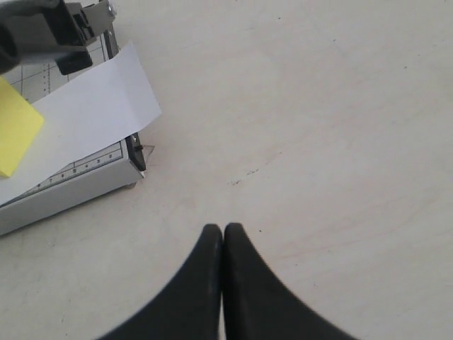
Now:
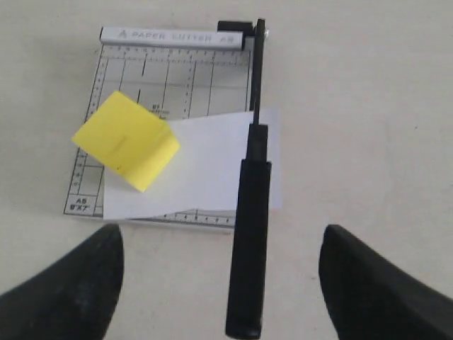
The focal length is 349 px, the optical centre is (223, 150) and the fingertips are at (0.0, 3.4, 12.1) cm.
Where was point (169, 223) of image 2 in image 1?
[44, 190]
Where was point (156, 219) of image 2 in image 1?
[28, 193]
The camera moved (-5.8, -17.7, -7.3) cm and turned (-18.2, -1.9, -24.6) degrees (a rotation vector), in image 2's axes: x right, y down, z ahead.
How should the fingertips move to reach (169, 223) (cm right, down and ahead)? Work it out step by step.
Same point in image 1: (44, 190)
Lens distortion: small
With the camera's turn undone = (44, 190) rotated by (18.2, 1.9, 24.6) degrees = (73, 2)
Parallax in y = 2 - 223 = -221 px
Pixels from centre = 2 - 150 = -148 px
Depth = (focal length * move down - pixels from centre * move ahead) / parallax = (349 * (-17.7) - (-148) * (-7.3)) / (-221) = (-6177.3 - 1080.4) / (-221) = -7257.7 / (-221) = 32.8 cm
Right of the camera = (x - centre x) * depth / focal length = (169 - 223) * 32.8 / 349 = -5.1 cm
Down from the camera = (y - centre y) * depth / focal length = (223 - 150) * 32.8 / 349 = 6.9 cm
Offset = (right, down, depth) - fingertips = (-5.1, 6.9, 32.8) - (0.0, 3.4, 12.1) = (-5.1, 3.5, 20.7) cm
If I closed now, would that point be between the fingertips? no
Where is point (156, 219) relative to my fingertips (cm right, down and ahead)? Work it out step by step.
Same point in image 1: (28, 193)
Lens distortion: small
With the camera's turn undone = (28, 193) rotated by (18.2, 1.9, 24.6) degrees = (57, -2)
Parallax in y = -2 - 219 = -221 px
Pixels from centre = -2 - 150 = -152 px
Depth = (focal length * move down - pixels from centre * move ahead) / parallax = (349 * (-17.7) - (-152) * (-7.3)) / (-221) = (-6177.3 - 1109.6) / (-221) = -7286.9 / (-221) = 33.0 cm
Right of the camera = (x - centre x) * depth / focal length = (156 - 223) * 33.0 / 349 = -6.3 cm
Down from the camera = (y - centre y) * depth / focal length = (219 - 150) * 33.0 / 349 = 6.5 cm
Offset = (right, down, depth) - fingertips = (-6.3, 6.5, 33.0) - (0.0, 3.4, 12.1) = (-6.3, 3.1, 20.9) cm
If I closed now, would that point be between the fingertips? no
